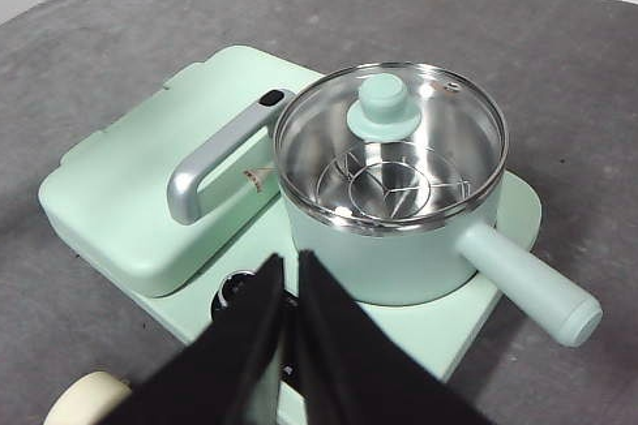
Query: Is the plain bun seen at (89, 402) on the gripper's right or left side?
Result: That's left.
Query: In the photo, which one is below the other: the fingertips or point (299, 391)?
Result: Point (299, 391) appears below the fingertips in the photo.
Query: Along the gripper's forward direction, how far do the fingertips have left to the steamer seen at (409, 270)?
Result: Still 21.2 cm.
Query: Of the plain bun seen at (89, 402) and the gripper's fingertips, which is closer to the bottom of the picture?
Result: The plain bun seen at (89, 402) is closer to the bottom edge than the gripper's fingertips.
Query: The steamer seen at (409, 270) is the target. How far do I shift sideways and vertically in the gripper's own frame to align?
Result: It's 7.6 cm right and 14.6 cm down.
